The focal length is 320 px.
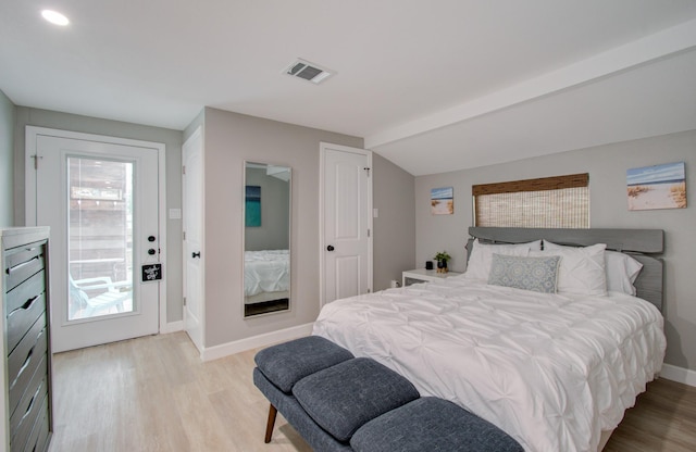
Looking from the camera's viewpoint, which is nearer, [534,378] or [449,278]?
[534,378]

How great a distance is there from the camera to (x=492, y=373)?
56.2 inches

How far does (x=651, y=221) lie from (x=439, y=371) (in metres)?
2.47

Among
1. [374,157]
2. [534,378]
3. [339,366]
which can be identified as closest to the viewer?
[534,378]

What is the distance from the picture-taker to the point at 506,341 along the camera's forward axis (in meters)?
1.66

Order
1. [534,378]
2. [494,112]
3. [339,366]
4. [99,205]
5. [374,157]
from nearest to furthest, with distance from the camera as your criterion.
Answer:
[534,378] < [339,366] < [494,112] < [99,205] < [374,157]

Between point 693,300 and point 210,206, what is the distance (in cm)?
411

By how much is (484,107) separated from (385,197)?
1.80m

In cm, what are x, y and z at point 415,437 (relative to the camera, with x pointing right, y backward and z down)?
(25, -121, 79)

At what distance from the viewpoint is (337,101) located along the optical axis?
2939mm

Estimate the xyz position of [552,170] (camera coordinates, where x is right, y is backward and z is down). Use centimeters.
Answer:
(210, -331, -57)

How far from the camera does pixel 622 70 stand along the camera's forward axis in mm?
2068

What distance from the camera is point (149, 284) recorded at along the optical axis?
12.0 feet

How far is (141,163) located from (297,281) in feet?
7.17

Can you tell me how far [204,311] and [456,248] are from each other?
302 centimetres

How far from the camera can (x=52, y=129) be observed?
124 inches

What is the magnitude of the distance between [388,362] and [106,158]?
356 cm

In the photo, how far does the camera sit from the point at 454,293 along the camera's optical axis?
2.74 metres

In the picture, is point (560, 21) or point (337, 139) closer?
point (560, 21)

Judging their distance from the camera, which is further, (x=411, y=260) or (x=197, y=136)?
(x=411, y=260)

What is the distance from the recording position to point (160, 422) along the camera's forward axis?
2127 millimetres

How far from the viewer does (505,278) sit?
2965 mm

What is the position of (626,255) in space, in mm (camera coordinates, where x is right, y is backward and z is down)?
(2323, -2695, 249)
